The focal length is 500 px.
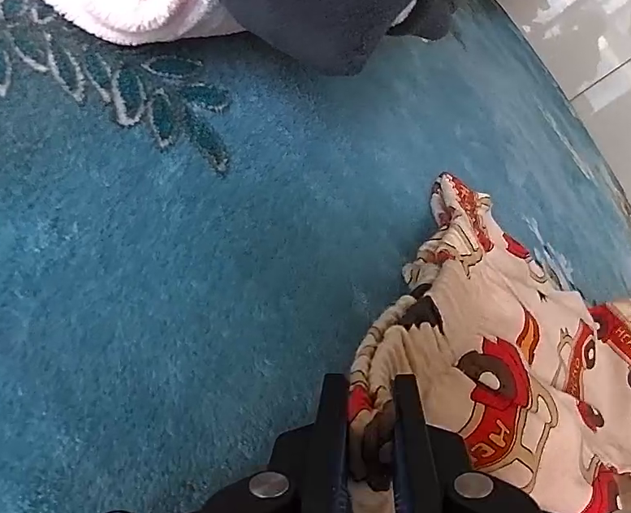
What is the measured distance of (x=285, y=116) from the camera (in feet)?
0.660

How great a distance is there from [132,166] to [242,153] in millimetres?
47

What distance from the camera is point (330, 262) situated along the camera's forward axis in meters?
0.172

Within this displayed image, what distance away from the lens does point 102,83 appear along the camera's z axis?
136 mm

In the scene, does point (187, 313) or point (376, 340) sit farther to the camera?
point (376, 340)

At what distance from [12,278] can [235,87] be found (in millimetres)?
122

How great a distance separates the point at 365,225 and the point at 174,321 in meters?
0.106

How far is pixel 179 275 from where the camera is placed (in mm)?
124

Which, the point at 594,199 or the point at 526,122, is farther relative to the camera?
the point at 594,199

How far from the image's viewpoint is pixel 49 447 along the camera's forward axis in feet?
0.260

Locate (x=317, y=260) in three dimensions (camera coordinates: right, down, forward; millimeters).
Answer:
(1, 1, 168)

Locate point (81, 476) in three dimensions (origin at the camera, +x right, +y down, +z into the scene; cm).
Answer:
(-4.5, 4.1, 8.1)

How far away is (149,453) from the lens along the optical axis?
94mm

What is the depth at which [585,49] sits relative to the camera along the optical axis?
1.444 metres

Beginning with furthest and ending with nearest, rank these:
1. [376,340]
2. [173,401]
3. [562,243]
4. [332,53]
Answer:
[562,243], [376,340], [332,53], [173,401]

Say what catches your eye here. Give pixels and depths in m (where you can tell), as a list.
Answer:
- bed (70, 294): 0.099 m
- garment (549, 399)

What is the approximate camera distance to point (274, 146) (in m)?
0.184

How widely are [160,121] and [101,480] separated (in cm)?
10.6
